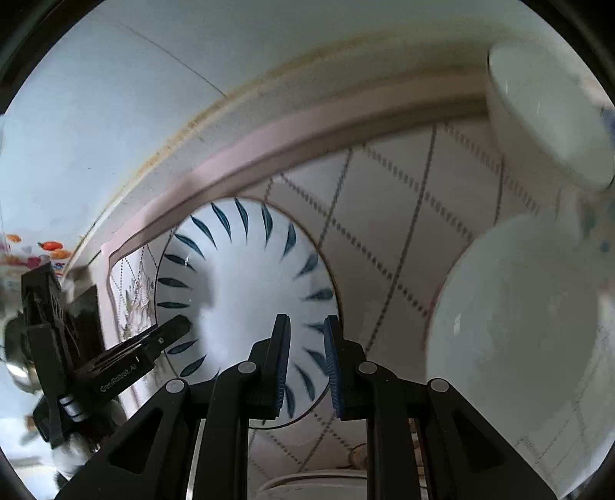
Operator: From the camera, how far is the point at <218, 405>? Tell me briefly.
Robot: About 57 mm from the camera.
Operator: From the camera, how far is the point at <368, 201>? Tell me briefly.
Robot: About 157 mm from the camera.
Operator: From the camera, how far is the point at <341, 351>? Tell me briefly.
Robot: About 90 mm from the camera.
